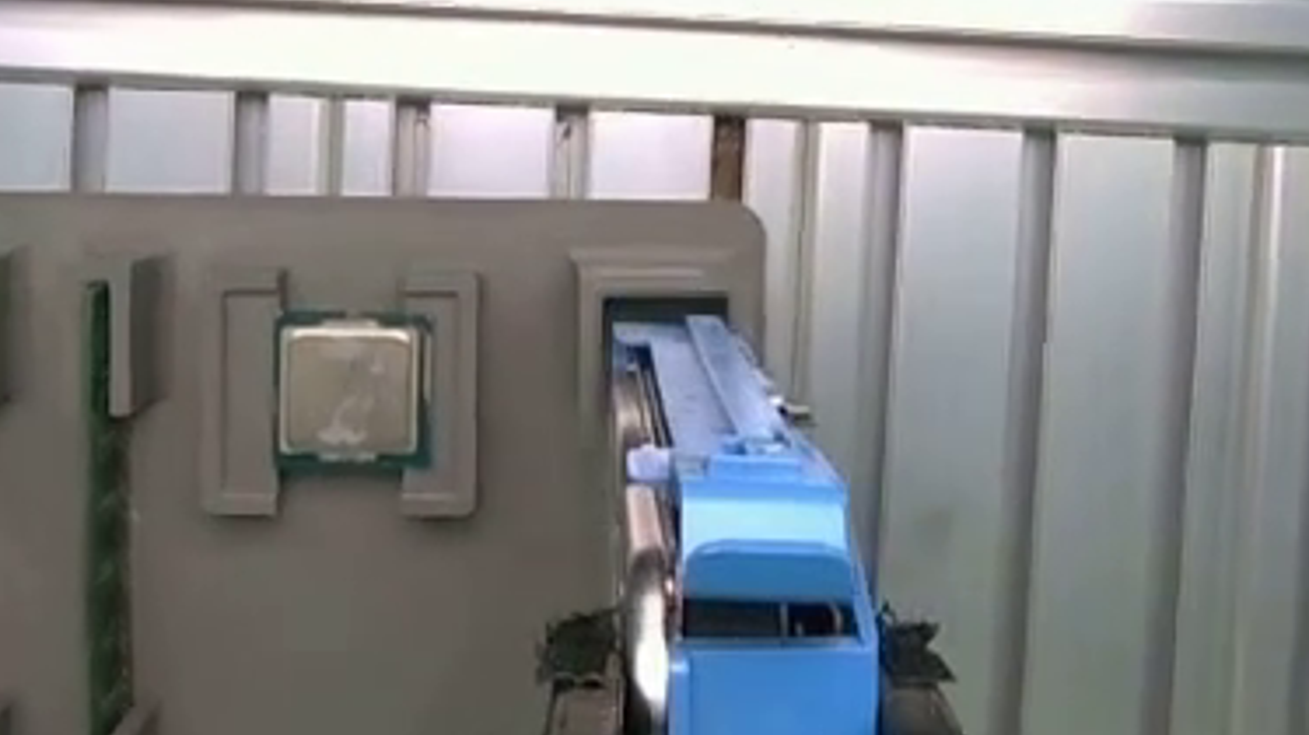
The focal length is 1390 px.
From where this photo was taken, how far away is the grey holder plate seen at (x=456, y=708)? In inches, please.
The grey holder plate seen at (x=456, y=708) sits about 13.5 in away.
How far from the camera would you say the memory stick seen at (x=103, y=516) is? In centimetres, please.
Roughly 32.2 cm.
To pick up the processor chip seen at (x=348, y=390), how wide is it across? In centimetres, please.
Roughly 3.7 cm.
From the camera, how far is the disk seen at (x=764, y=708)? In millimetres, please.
That's 131 mm.
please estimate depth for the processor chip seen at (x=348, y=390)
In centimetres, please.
About 32.9 cm.
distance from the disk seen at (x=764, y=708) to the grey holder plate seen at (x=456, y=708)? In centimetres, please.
That's roughly 23.5 cm.
